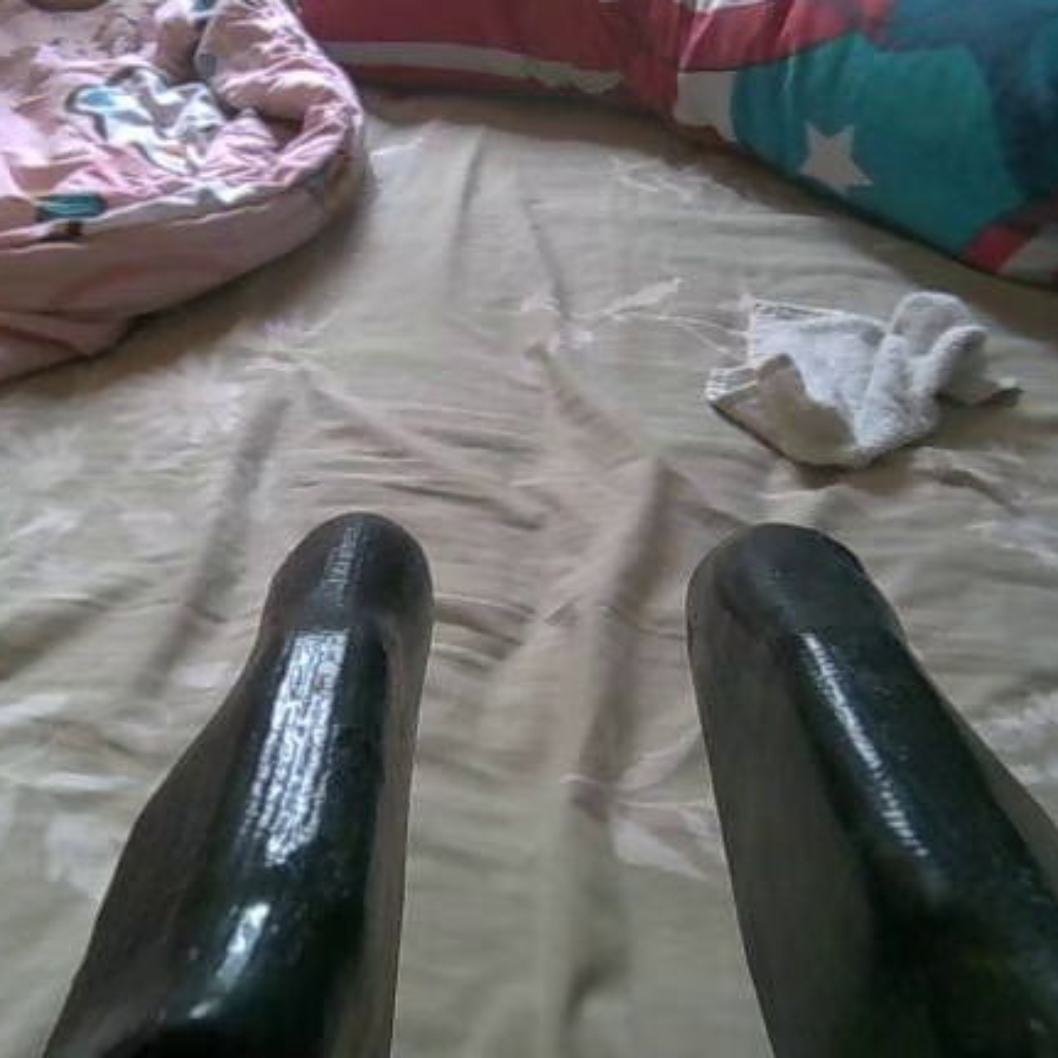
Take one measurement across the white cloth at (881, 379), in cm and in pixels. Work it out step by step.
True size ~ 15.7 cm
Edge pixels: (707, 390), (991, 373)
Size in pixels = sqrt((991 - 707)**2 + (390 - 373)**2) = 285 px
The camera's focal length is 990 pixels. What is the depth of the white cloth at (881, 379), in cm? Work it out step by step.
Depth = focal length * true size / size in pixels = 990 * 15.7 / 285 = 54.5 cm
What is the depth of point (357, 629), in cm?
7.6
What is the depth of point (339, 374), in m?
0.550
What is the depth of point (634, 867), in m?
0.327
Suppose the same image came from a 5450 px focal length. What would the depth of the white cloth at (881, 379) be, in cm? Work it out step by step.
Depth = focal length * true size / size in pixels = 5450 * 15.7 / 285 = 300.2 cm
